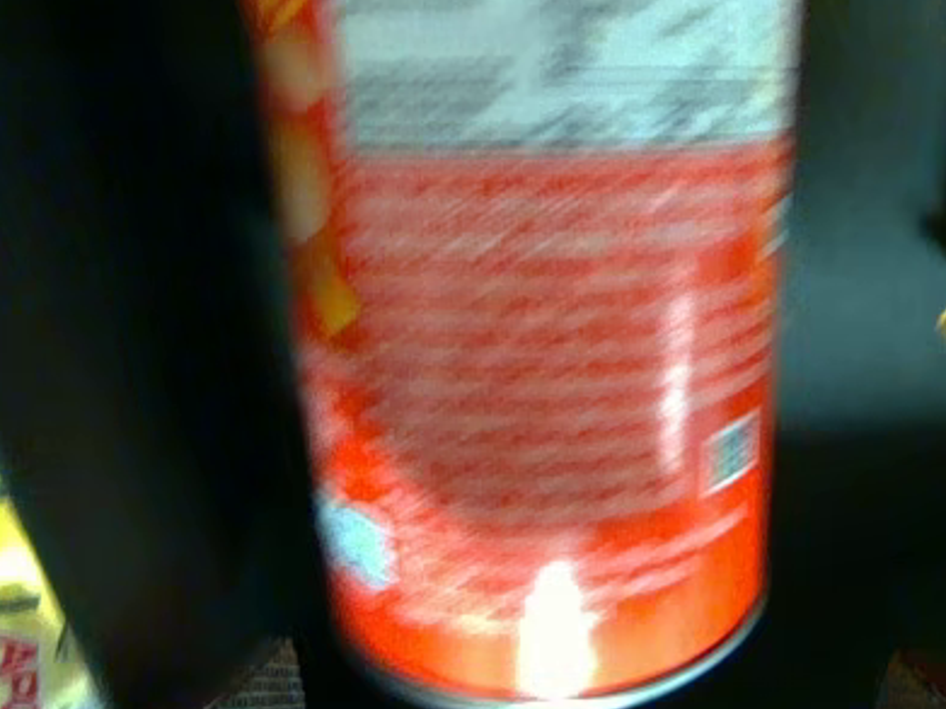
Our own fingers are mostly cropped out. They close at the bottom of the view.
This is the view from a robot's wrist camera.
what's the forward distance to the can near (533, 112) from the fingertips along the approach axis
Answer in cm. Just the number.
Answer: 0.8
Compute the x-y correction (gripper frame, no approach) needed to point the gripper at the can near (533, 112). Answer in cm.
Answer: left by 0.4, up by 6.4
